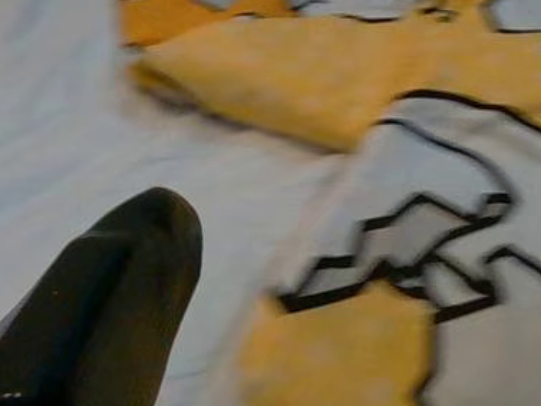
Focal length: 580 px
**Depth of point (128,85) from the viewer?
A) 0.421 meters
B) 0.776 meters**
A

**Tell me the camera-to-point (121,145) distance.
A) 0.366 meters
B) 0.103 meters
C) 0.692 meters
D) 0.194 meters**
A

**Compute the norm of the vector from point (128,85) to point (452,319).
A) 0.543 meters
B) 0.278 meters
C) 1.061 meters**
B

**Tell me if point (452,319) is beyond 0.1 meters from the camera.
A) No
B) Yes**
B

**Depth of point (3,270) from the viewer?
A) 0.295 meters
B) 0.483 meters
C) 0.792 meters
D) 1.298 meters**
A

